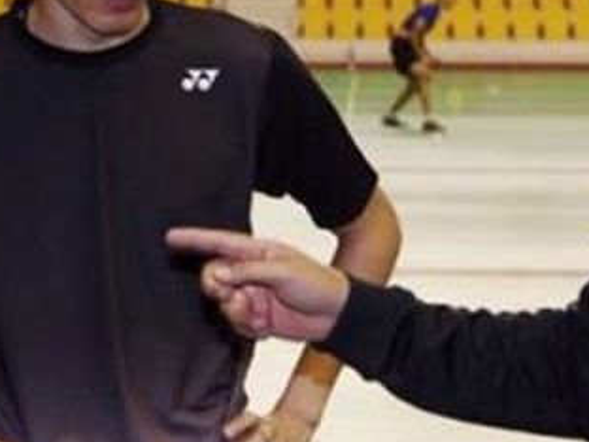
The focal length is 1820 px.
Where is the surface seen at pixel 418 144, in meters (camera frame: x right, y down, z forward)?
(1.19, -0.74, 17.70)

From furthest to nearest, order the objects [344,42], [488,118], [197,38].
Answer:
[344,42] > [488,118] > [197,38]

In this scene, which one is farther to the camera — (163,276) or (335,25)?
(335,25)

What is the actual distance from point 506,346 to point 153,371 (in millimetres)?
598

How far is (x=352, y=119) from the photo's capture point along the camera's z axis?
2000 cm

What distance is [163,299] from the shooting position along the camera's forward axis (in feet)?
9.36

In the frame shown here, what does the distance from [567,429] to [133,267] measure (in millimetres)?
728

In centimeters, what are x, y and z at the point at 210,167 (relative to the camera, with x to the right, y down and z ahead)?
(-13, -9, 291)

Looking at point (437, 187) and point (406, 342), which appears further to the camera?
point (437, 187)

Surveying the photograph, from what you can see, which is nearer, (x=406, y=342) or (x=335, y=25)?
(x=406, y=342)

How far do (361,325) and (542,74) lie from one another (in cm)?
2518

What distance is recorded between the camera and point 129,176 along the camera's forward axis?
2.86 m

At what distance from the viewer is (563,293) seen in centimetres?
990

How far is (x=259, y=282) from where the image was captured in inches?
98.2

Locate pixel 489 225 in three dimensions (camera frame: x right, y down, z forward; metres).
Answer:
(1.33, 0.03, 12.53)

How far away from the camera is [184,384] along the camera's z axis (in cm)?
287

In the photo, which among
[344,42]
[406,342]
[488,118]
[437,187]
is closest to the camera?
[406,342]

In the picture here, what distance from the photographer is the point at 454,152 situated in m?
17.1

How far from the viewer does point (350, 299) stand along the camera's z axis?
2504 millimetres

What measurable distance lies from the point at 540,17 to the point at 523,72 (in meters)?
1.36

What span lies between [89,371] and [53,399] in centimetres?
7

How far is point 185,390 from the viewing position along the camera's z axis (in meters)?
2.87

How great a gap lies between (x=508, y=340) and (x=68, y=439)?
730 millimetres
